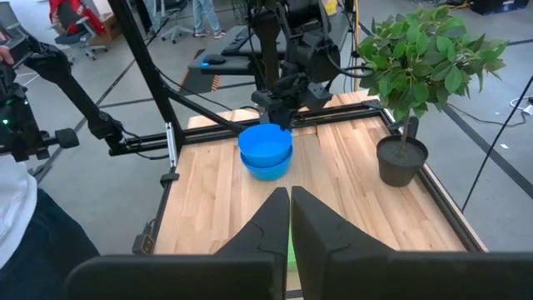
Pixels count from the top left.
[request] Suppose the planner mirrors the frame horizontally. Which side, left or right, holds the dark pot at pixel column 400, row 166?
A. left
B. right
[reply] A
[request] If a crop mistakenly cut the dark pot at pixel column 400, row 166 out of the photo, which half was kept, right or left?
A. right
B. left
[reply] B
